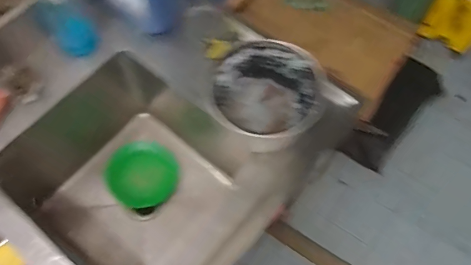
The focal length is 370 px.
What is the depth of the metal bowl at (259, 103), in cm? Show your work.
Opposite edges: (208, 97), (323, 97)
Real size ≈ 25.2 cm
Size in the image = 323 - 208 = 115 px
Depth = focal length × real size / size in the image = 370 × 25.2 / 115 = 81.1 cm
